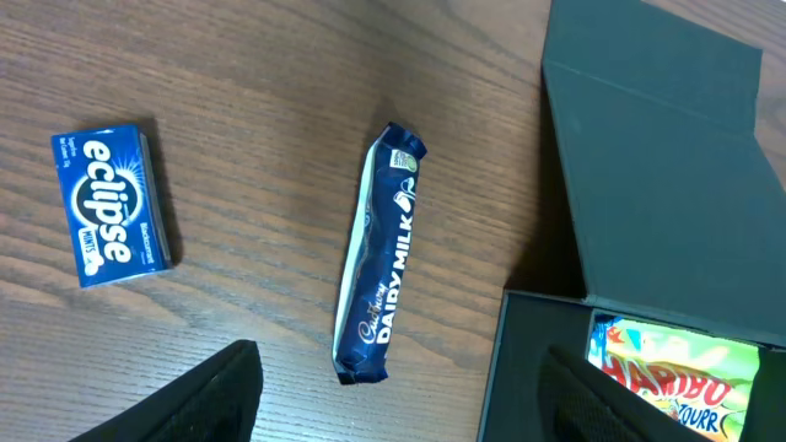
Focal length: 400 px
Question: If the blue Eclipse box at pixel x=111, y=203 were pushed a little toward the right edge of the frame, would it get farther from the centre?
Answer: No.

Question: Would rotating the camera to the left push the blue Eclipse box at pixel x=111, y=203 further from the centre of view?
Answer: No.

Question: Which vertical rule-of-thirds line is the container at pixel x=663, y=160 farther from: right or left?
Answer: Left.

